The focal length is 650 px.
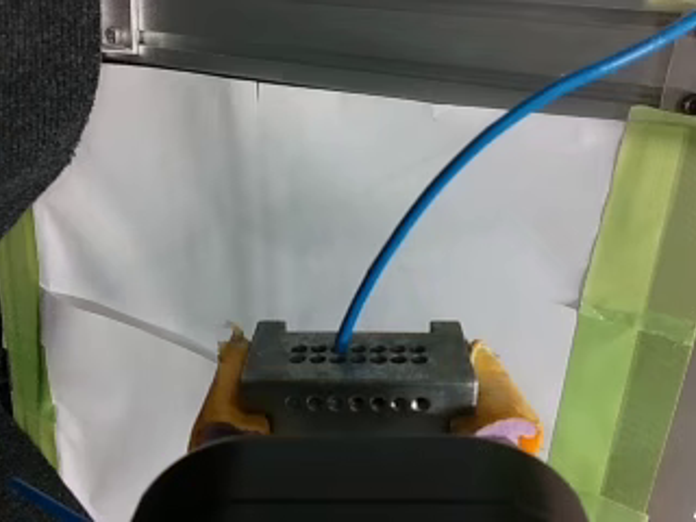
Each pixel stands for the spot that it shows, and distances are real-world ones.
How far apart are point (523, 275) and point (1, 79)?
0.28 metres

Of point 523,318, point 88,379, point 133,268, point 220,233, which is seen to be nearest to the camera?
point 523,318

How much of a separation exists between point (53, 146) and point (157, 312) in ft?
0.42

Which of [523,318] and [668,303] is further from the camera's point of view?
[523,318]

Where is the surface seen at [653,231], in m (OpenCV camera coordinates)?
(0.134, -0.013, 0.290)

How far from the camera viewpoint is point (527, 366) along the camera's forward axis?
331mm

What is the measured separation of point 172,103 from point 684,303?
0.29m

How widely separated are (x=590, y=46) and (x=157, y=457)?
0.41 metres

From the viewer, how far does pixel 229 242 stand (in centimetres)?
40.3

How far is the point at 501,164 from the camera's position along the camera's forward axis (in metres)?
0.31

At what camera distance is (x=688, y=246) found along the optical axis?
28.5cm

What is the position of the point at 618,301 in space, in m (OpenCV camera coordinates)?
(0.125, 0.019, 0.304)

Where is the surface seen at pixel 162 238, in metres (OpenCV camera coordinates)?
(-0.121, -0.015, 0.428)

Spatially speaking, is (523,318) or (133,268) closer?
(523,318)

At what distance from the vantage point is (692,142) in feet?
0.90

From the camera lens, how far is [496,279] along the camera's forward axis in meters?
0.33

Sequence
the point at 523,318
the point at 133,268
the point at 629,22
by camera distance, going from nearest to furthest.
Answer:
the point at 629,22 < the point at 523,318 < the point at 133,268

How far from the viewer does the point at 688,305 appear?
29.1cm

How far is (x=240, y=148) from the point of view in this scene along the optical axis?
37.8 centimetres

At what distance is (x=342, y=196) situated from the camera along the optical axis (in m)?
0.35

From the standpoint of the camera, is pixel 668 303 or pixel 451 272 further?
pixel 451 272

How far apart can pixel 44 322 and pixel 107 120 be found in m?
0.18

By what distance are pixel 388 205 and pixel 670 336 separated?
14.8 centimetres
